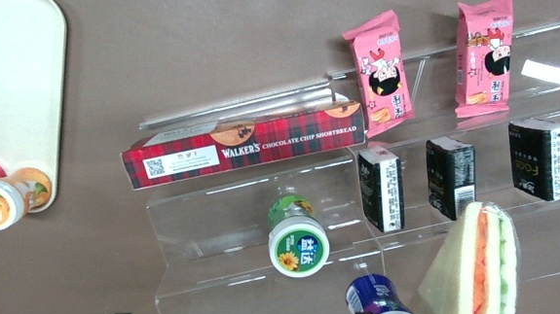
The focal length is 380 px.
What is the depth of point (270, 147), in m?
0.369
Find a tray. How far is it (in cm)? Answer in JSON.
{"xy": [4, 70], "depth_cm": 44.0}
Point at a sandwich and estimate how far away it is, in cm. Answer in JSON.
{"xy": [481, 288], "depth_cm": 31.2}
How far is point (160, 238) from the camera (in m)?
0.502
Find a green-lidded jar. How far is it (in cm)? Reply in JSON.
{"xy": [299, 243], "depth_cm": 33.6}
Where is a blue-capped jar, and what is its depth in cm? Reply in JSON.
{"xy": [388, 313], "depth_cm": 30.7}
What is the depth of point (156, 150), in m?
0.364
